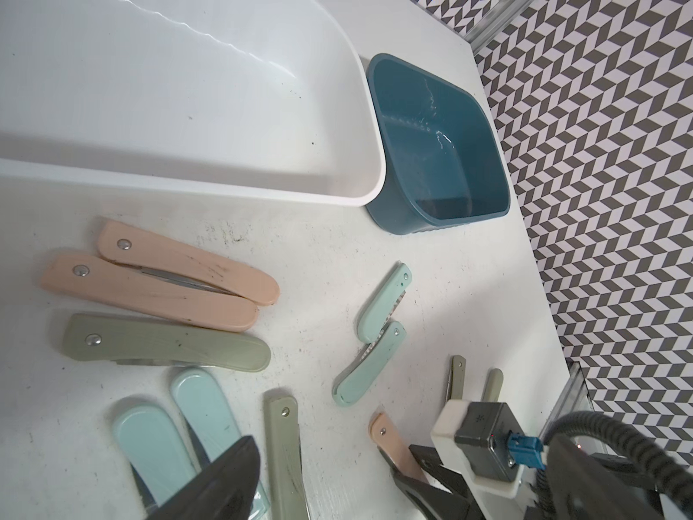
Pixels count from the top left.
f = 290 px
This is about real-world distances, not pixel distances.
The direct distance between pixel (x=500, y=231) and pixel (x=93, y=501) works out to 570 millimeters.
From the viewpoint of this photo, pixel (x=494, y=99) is 670 millimeters away.
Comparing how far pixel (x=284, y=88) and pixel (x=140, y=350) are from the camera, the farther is pixel (x=284, y=88).
